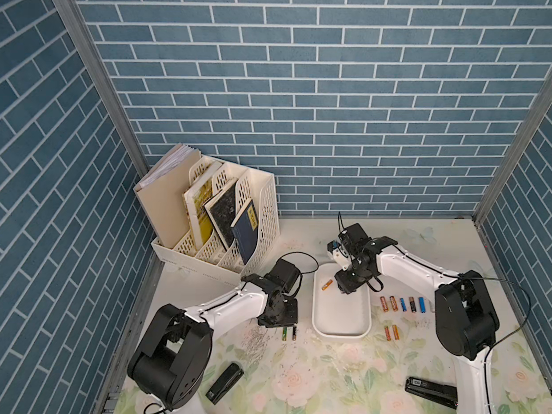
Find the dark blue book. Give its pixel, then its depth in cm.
(245, 231), 99.6 cm
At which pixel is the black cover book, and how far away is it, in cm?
(220, 210), 99.3 cm
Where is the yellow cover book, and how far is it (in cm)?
(194, 198), 91.6 cm
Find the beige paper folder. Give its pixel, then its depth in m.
(159, 192), 0.904 m
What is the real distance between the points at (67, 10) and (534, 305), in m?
1.422
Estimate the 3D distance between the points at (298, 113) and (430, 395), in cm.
84.5
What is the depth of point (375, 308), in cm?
99.8
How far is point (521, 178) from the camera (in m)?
1.043
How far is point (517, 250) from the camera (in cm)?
105.4
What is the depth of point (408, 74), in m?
0.872
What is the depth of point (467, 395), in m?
0.622
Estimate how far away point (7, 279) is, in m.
0.607
